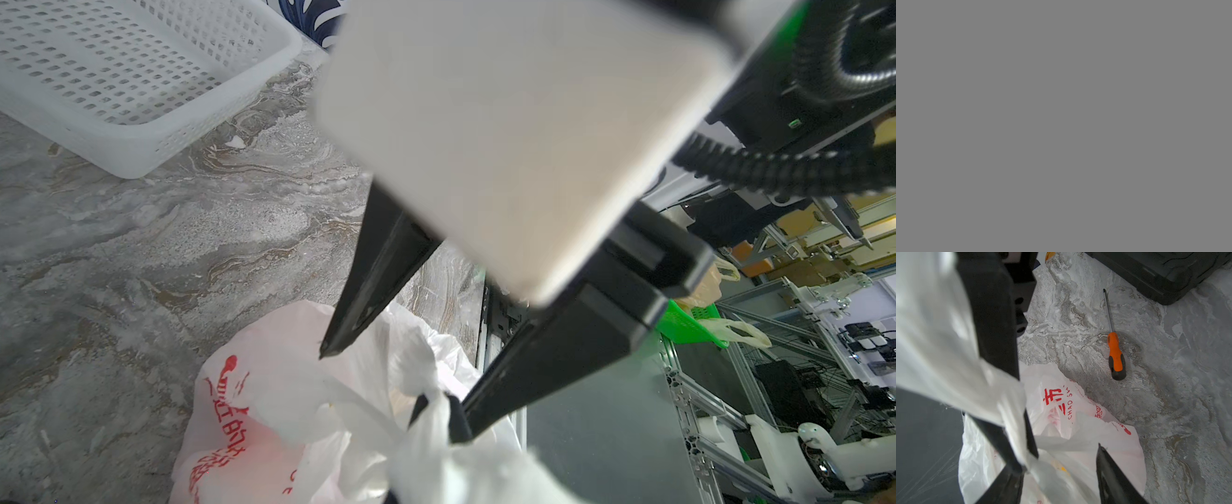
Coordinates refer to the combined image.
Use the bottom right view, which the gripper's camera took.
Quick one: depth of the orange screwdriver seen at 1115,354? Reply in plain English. In camera coordinates, the orange screwdriver seen at 1115,354 has a depth of 30.5 cm.
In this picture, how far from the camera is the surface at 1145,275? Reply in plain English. The distance from the camera to the surface at 1145,275 is 31.9 cm.
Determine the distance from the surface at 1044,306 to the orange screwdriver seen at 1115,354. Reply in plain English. A string stretched from the surface at 1044,306 to the orange screwdriver seen at 1115,354 would measure 27.6 cm.
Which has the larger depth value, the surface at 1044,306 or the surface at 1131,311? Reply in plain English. Comparing the surface at 1131,311 and the surface at 1044,306, the more distant object is the surface at 1044,306.
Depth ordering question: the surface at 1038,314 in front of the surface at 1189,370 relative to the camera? no
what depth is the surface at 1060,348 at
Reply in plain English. The surface at 1060,348 is at a depth of 38.1 cm.
